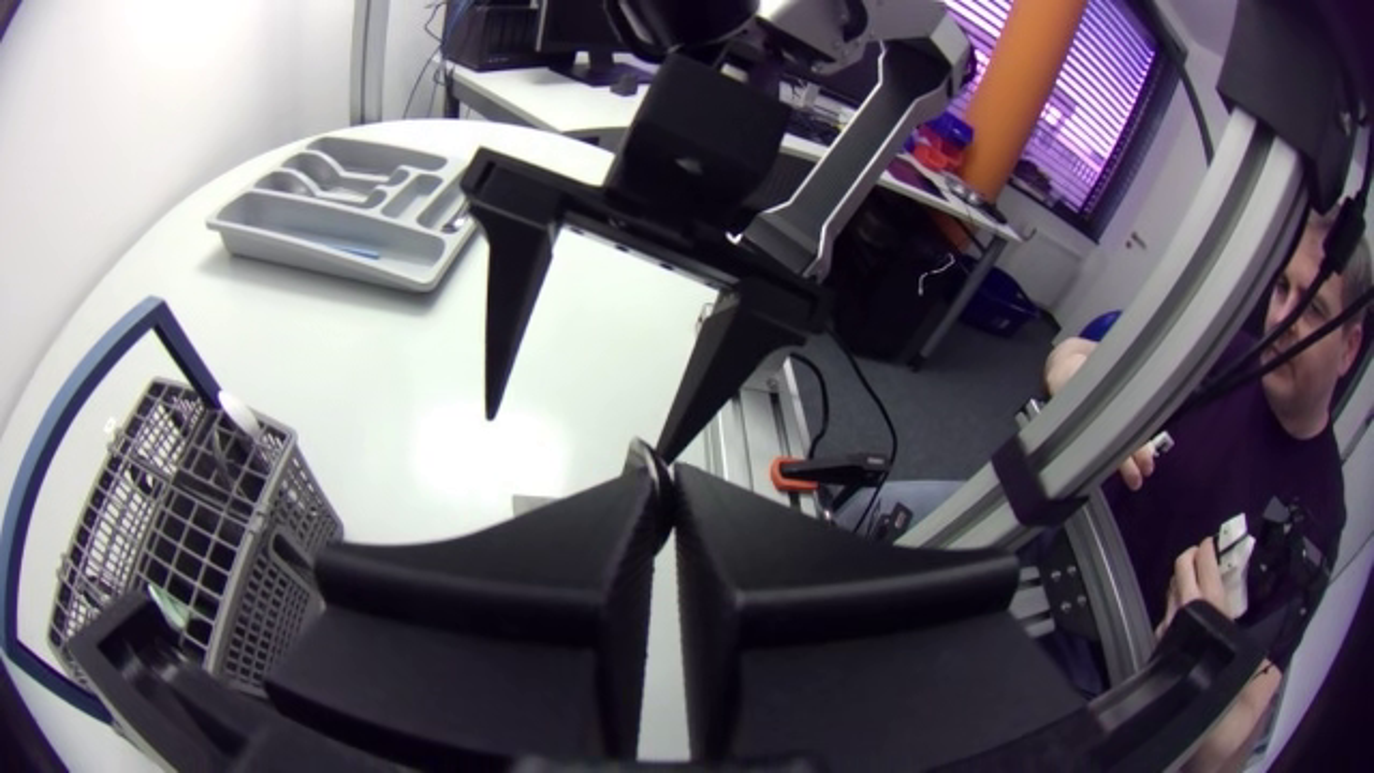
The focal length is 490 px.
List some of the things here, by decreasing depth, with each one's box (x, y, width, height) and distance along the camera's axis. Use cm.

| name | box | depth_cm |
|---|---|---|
| orange pillar | [960, 0, 126, 200] | 158.4 |
| white desk | [444, 62, 578, 299] | 104.7 |
| black computer monitor | [537, 0, 116, 86] | 102.7 |
| gray cutlery tray | [208, 137, 269, 155] | 47.7 |
| white desk | [0, 120, 715, 638] | 38.4 |
| orange black clamp | [771, 453, 120, 58] | 37.1 |

